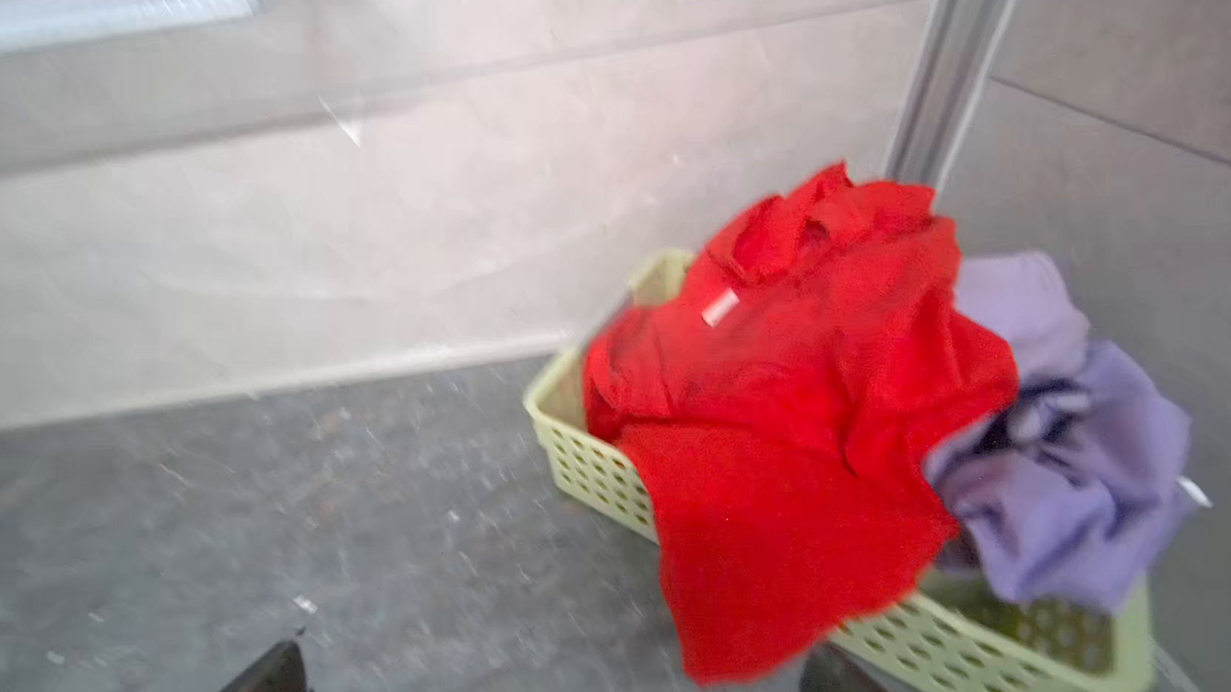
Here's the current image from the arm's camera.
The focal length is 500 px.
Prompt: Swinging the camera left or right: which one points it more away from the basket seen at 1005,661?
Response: left

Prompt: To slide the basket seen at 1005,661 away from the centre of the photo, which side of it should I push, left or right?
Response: left

